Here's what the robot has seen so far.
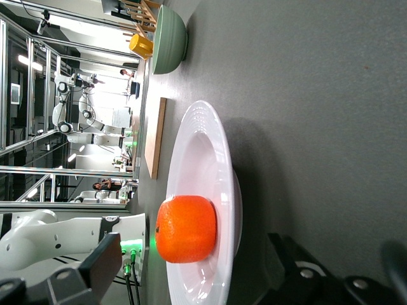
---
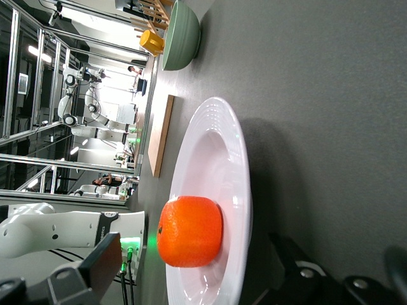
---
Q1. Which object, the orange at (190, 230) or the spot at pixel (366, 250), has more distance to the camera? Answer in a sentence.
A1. It would be the orange at (190, 230).

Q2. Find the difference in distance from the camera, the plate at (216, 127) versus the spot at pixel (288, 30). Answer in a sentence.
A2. Depth difference is 1.3 in.

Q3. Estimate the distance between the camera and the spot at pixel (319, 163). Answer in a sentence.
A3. I'd say 5.5 in.

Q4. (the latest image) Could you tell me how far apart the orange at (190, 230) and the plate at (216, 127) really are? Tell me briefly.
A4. 3.7 in

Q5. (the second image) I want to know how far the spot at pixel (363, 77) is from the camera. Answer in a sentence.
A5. I'd estimate 4.7 in.

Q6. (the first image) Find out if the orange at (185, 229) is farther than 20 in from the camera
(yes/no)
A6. No

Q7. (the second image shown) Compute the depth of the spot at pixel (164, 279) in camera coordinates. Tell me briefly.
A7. 17.9 in.

